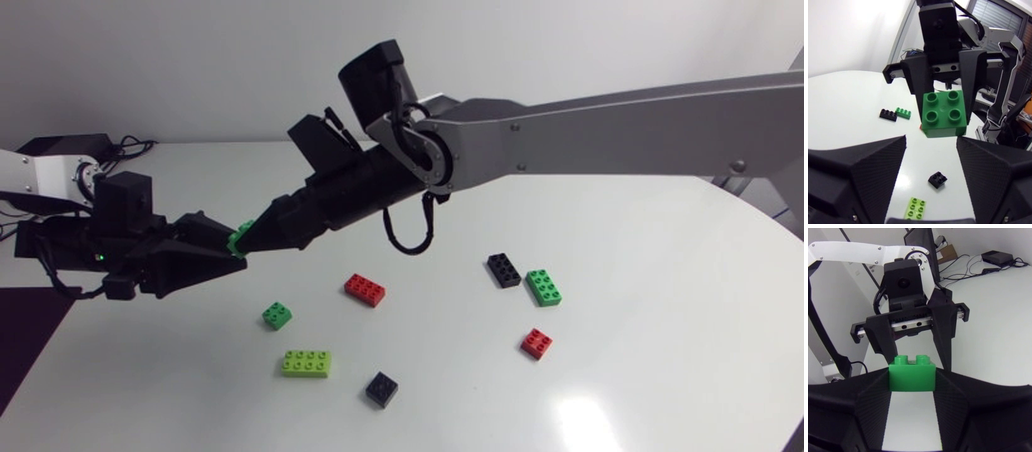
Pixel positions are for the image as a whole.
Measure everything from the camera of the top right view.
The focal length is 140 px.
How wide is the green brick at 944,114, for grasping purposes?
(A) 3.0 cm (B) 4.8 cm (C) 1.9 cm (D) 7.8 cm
A
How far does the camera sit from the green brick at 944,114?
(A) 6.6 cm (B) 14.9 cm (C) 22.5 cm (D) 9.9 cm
D
